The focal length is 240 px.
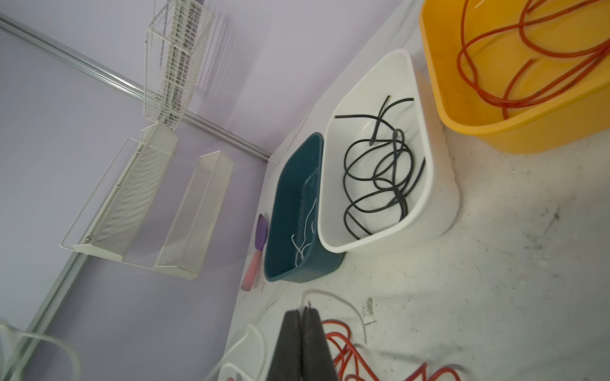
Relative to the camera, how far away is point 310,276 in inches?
14.10

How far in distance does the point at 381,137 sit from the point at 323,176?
0.365 ft

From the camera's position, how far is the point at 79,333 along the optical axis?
1.727 feet

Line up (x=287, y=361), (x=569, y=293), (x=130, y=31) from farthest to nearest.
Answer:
(x=130, y=31), (x=569, y=293), (x=287, y=361)

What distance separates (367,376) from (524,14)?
14.71 inches

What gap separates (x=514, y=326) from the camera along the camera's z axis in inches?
6.92

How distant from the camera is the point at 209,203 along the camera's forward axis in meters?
0.634

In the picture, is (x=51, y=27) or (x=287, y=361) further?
(x=51, y=27)

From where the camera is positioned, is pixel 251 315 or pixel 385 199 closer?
pixel 385 199

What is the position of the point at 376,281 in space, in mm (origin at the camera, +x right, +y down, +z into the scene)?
(85, 101, 291)

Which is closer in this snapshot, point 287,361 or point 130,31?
point 287,361

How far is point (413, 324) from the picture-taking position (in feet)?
0.775

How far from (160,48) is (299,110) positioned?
0.416 metres

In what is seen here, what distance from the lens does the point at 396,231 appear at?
21.2cm

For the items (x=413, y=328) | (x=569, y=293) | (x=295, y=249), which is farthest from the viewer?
(x=295, y=249)

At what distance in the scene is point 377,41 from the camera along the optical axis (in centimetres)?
50.4

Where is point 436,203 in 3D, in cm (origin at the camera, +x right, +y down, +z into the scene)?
(11.2, 1.0, 20.8)

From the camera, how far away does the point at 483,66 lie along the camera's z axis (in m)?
0.262

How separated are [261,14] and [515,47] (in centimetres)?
50.8

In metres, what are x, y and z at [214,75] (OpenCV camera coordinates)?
(-0.273, -0.323, 0.705)

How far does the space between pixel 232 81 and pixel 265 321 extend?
24.22 inches

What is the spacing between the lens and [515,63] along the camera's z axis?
0.235 m

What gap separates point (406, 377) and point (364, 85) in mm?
342
